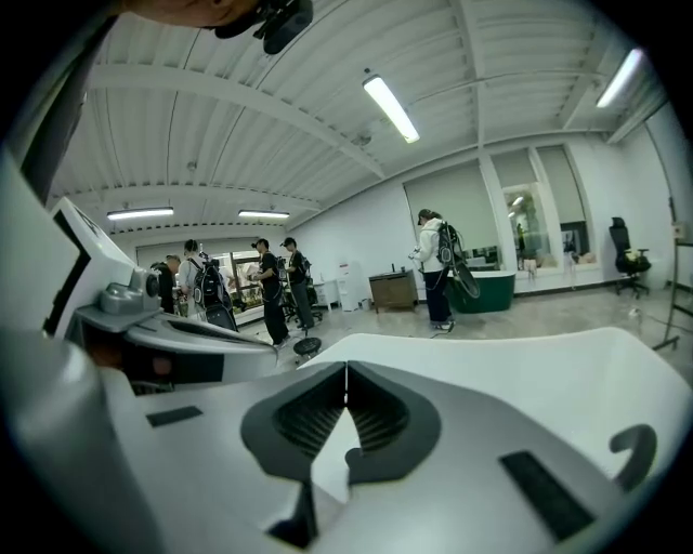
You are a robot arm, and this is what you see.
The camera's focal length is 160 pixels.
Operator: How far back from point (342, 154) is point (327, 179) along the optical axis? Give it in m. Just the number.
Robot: 0.70
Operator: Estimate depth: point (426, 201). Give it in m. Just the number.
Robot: 2.92
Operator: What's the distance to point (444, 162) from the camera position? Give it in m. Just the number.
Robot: 2.47
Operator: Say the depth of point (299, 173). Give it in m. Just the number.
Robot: 2.62
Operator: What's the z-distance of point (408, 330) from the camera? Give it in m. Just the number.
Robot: 2.18
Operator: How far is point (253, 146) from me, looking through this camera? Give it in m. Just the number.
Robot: 1.67
